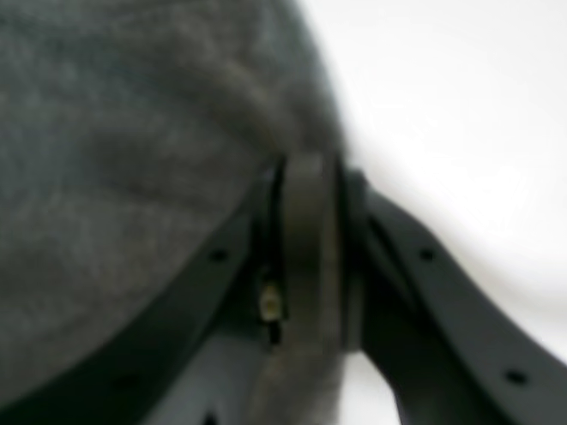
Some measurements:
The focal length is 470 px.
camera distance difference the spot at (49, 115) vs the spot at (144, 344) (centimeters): 6.0
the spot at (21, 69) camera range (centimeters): 12.4
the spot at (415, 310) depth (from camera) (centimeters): 7.1
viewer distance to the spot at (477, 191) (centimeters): 12.8
